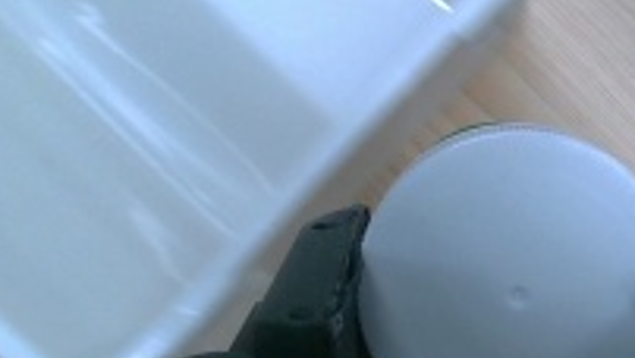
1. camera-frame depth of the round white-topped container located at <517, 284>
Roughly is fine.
3 inches.
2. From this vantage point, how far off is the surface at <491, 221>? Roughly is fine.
3 inches.
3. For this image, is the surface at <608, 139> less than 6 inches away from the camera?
No.
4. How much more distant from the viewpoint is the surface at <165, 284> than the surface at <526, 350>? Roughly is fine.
8 inches.
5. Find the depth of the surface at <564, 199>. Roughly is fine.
3 inches.
